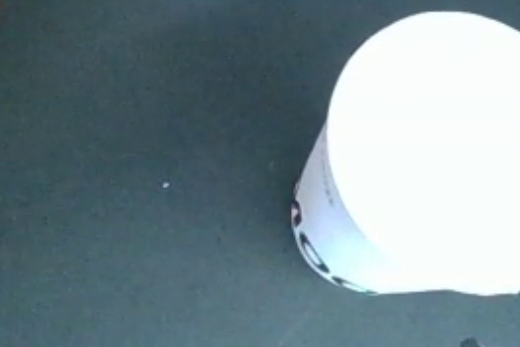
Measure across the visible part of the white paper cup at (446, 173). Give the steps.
Physical size ≈ 8.7 cm
Opposite edges: (444, 288), (449, 12)
Size in pixels = √((449 - 444)² + (288 - 12)²) = 276 px
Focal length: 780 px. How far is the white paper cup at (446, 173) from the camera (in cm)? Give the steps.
Distance = focal length × physical size / size in pixels = 780 × 8.7 / 276 = 24.6 cm
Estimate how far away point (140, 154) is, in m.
0.334
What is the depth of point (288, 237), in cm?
33.1
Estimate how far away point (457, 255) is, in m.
0.221
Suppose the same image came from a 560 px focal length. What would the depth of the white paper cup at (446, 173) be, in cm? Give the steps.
Distance = focal length × physical size / size in pixels = 560 × 8.7 / 276 = 17.7 cm
